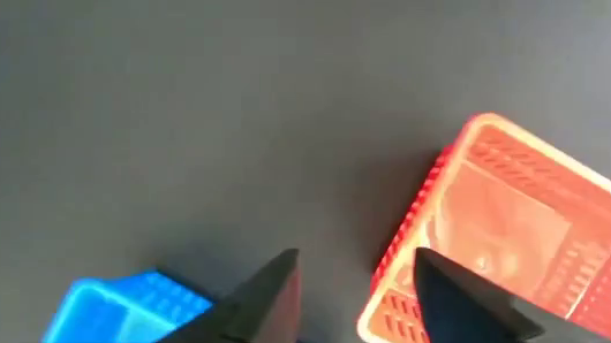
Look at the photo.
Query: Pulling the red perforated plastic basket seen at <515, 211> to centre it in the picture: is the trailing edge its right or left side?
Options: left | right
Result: right
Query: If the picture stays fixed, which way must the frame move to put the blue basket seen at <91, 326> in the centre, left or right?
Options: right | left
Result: left
